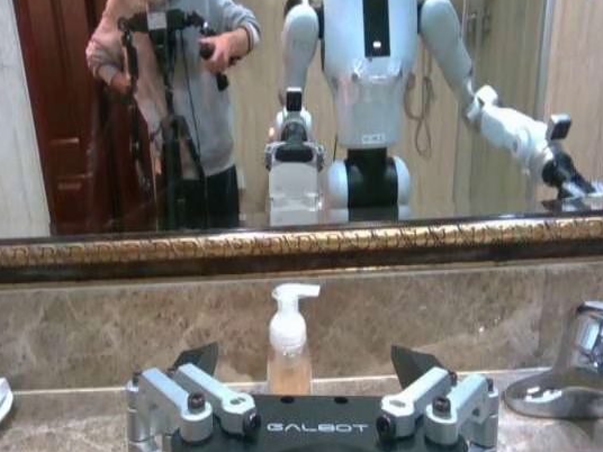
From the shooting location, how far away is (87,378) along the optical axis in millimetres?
419

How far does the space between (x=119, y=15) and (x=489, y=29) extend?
73.68 inches

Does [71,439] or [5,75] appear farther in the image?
[5,75]

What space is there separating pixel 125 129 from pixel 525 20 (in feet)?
6.088

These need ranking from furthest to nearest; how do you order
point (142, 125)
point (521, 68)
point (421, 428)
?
point (521, 68) > point (142, 125) > point (421, 428)

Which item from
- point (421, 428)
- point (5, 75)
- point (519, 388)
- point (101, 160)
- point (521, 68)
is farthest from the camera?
point (521, 68)

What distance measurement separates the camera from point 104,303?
405 millimetres

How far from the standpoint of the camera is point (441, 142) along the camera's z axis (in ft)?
7.321

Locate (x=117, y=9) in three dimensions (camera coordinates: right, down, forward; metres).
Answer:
(-0.596, -0.525, 1.151)

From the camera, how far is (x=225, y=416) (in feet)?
0.348

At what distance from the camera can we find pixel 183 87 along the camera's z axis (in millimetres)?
1140

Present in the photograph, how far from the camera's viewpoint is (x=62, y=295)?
1.319ft

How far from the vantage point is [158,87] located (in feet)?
3.727

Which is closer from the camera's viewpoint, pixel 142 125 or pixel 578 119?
pixel 142 125

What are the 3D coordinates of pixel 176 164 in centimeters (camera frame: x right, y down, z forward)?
(-41.4, -15.1, 117.7)

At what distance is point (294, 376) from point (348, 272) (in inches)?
4.67

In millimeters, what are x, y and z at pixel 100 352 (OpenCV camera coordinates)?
(-237, 112, 414)

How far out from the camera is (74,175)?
1.364 metres

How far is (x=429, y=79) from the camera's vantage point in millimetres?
2175

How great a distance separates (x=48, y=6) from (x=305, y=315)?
1.419 metres

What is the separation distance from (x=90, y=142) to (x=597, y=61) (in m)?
1.953

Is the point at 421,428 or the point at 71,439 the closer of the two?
the point at 421,428

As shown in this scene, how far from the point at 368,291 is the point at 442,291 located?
8.2cm
